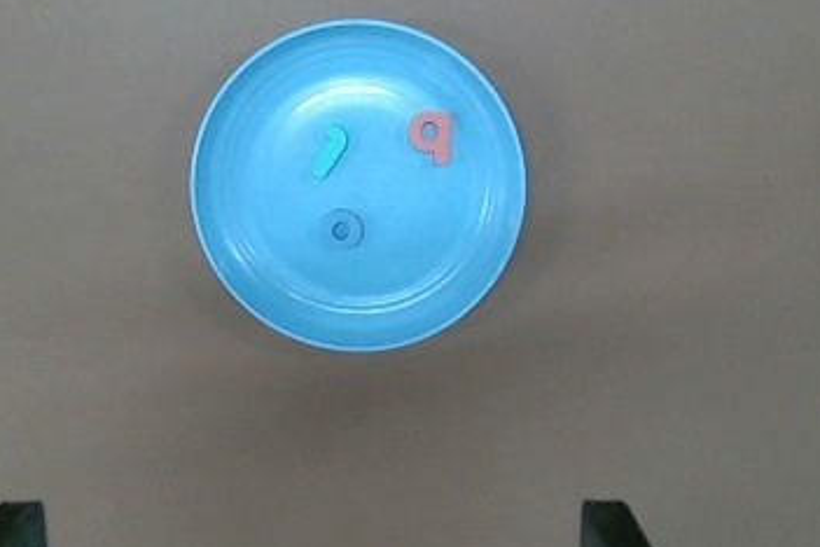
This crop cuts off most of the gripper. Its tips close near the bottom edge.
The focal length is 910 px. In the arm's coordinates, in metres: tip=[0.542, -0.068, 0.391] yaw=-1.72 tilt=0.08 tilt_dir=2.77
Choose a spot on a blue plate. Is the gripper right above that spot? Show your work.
Blue plate: at (358, 174)
Going straight down, the gripper lands at: (368, 176)
Offset right in the image ≈ -0.005 m
Offset up in the image ≈ 0.001 m
Image right, in the arm's axes = (cos(yaw), sin(yaw)) = (cos(-1.72), sin(-1.72)) = (-0.149, -0.989)
Image up, in the arm's axes = (-sin(yaw), cos(yaw)) = (0.989, -0.149)
Move = offset right × image right + offset up × image up = -0.005 × (-0.149, -0.989) + 0.001 × (0.989, -0.149) = (0.002, 0.005) m
New position = tip + move = (0.542, -0.068) + (0.002, 0.005) = (0.544, -0.063) m
Distance to move = √(0.002² + 0.005²) = 0.005 m
Lined up (within 0.02 m)? 0.005 < 0.02, so yes
